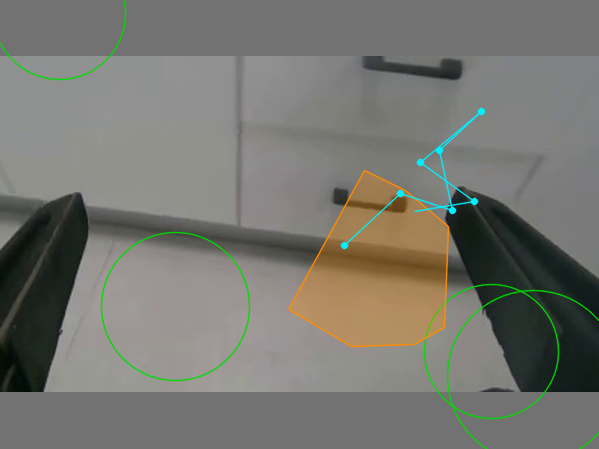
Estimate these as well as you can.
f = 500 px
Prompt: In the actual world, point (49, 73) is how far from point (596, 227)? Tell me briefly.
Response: Around 80.7 cm, point to point.

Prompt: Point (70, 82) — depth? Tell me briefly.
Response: 61.8 cm.

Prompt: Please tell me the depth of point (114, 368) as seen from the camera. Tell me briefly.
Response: Looks like 72.9 cm.

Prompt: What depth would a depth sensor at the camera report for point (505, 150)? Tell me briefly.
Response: I'd estimate 67.4 cm.

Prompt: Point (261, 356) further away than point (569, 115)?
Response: Yes.

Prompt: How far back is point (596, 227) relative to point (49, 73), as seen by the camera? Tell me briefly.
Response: About 17.4 cm further away.

